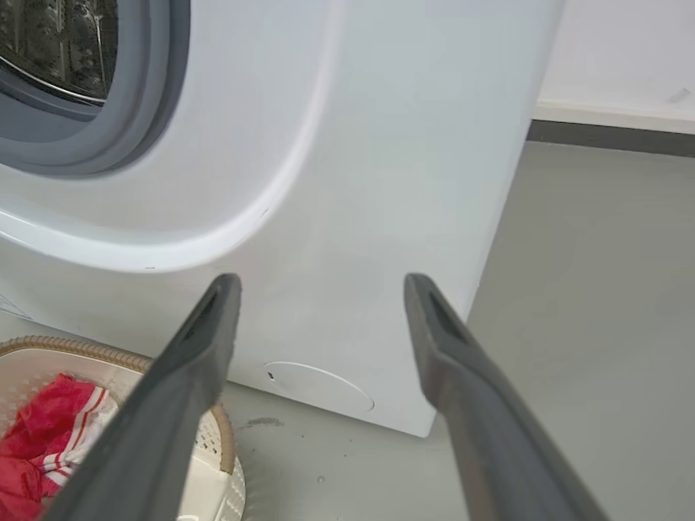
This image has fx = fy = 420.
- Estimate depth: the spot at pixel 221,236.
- 269 millimetres
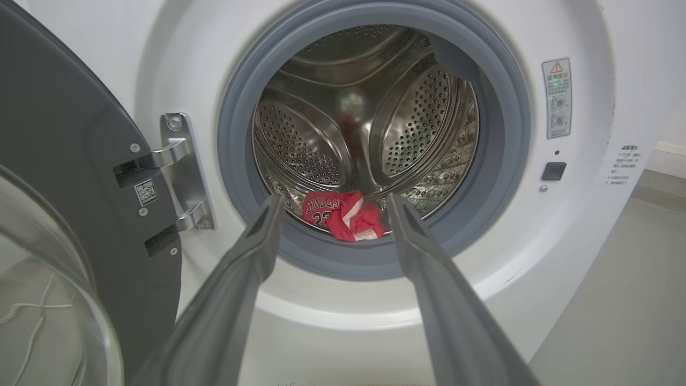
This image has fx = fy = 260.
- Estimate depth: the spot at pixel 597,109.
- 258 millimetres
